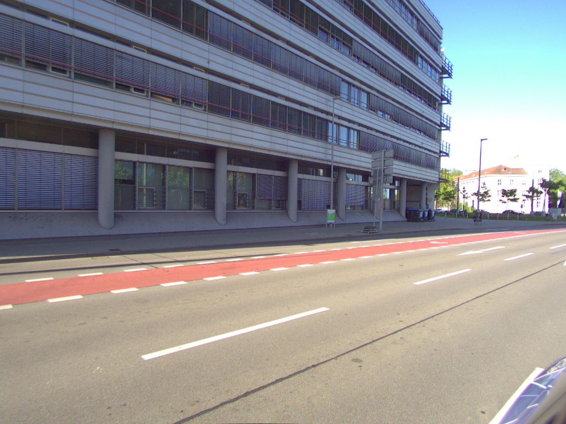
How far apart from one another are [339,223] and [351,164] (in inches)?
172

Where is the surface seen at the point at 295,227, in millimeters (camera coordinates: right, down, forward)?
(791, 916, 22648)

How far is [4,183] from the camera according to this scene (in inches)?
462

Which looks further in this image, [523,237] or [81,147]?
[523,237]

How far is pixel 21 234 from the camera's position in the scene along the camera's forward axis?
11.5 m

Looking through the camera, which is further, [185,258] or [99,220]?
[99,220]

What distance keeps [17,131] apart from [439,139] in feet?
151

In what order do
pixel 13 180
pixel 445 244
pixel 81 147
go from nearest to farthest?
pixel 13 180
pixel 81 147
pixel 445 244

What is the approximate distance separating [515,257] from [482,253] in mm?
1110

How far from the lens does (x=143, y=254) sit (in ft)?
36.5

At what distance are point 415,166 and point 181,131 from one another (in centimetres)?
2749

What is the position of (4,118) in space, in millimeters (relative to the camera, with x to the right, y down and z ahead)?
(-9888, -3191, 11817)

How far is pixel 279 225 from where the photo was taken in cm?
2138

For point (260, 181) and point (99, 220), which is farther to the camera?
point (260, 181)

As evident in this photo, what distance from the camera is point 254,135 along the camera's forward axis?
19025mm

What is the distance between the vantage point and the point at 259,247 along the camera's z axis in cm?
1360

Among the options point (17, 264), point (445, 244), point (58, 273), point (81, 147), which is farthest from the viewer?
point (445, 244)

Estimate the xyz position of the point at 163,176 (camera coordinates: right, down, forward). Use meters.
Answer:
(-5.78, -1.64, 16.60)

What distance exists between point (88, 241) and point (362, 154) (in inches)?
832

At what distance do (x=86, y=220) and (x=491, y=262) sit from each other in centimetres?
1411

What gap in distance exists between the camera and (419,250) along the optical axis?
13.6 m

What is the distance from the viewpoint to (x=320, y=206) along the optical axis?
85.1 feet

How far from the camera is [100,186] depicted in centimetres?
1363
